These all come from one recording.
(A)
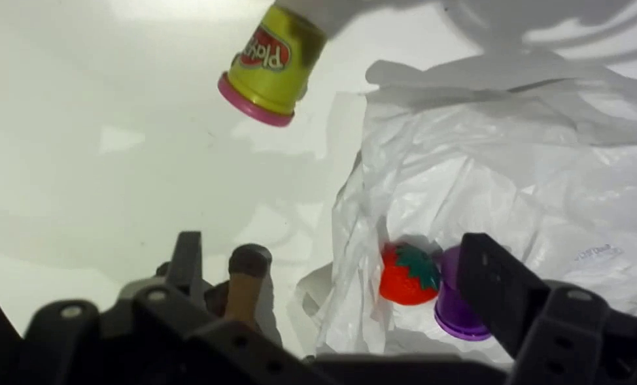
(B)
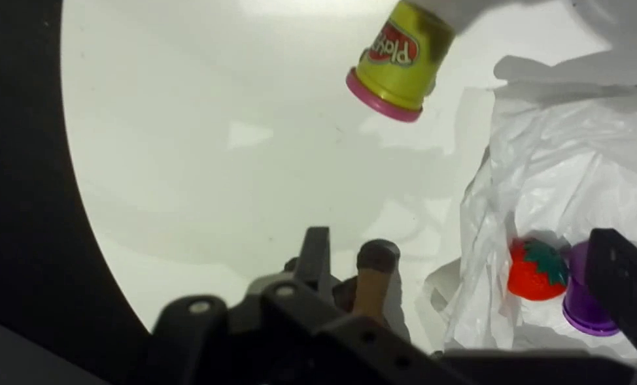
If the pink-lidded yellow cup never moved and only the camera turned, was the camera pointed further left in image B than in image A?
yes
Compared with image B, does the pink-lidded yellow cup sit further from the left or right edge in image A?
right
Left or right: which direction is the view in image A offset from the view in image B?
right
